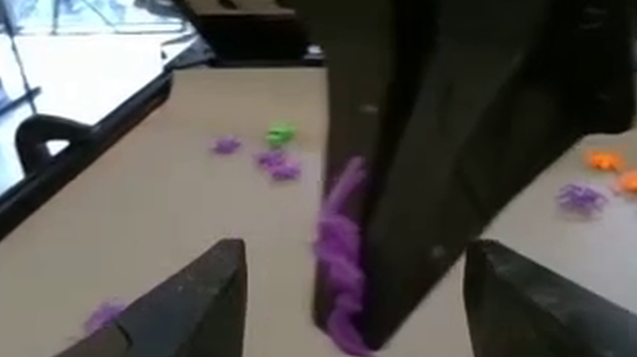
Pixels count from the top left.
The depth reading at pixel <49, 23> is 134 inches.
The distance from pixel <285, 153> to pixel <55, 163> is 8 inches.
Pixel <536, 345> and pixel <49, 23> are 147 inches apart.
